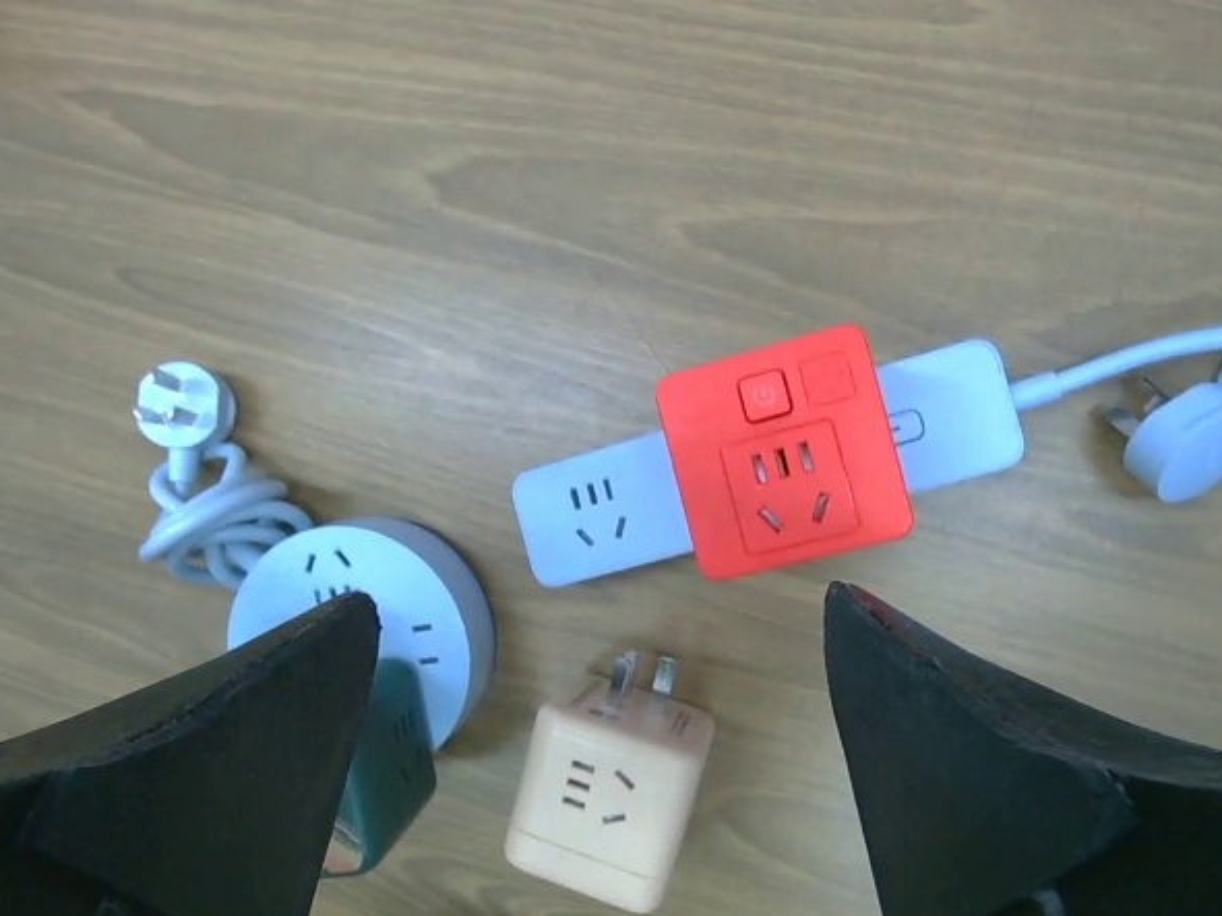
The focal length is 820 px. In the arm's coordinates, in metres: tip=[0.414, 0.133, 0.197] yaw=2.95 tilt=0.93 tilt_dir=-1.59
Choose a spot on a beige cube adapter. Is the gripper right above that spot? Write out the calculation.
Beige cube adapter: at (615, 764)
Where the gripper would land: (713, 568)
Offset right in the image ≈ -0.026 m
Offset up in the image ≈ -0.060 m
Image right, in the arm's axes = (cos(yaw), sin(yaw)) = (cos(2.95), sin(2.95)) = (-0.982, 0.190)
Image up, in the arm's axes = (-sin(yaw), cos(yaw)) = (-0.190, -0.982)
Move = offset right × image right + offset up × image up = -0.026 × (-0.982, 0.190) + (-0.060) × (-0.190, -0.982) = (0.037, 0.054) m
New position = tip + move = (0.414, 0.133) + (0.037, 0.054) = (0.451, 0.187) m
Distance to move = √(0.037² + 0.054²) = 0.065 m
Lined up (within 0.02 m)? 0.065 ≥ 0.02, so no
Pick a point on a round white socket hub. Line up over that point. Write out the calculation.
Round white socket hub: at (437, 619)
Where the gripper would land: (713, 568)
Offset right in the image ≈ -0.100 m
Offset up in the image ≈ -0.017 m
Image right, in the arm's axes = (cos(yaw), sin(yaw)) = (cos(2.95), sin(2.95)) = (-0.982, 0.190)
Image up, in the arm's axes = (-sin(yaw), cos(yaw)) = (-0.190, -0.982)
Move = offset right × image right + offset up × image up = -0.100 × (-0.982, 0.190) + (-0.017) × (-0.190, -0.982) = (0.101, -0.002) m
New position = tip + move = (0.414, 0.133) + (0.101, -0.002) = (0.515, 0.131) m
Distance to move = √(0.101² + (-0.002)²) = 0.101 m
Lined up already (within 0.02 m)? 0.101 ≥ 0.02, so no
